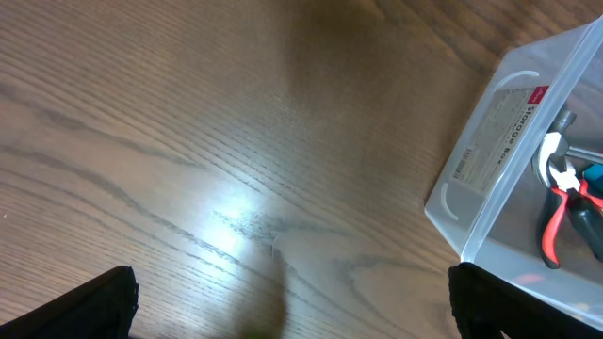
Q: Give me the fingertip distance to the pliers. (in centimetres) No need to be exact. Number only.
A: 31
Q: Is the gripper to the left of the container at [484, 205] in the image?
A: Yes.
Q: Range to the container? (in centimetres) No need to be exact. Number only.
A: 19
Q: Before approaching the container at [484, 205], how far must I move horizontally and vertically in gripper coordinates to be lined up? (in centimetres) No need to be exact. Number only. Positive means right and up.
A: [11, -3]
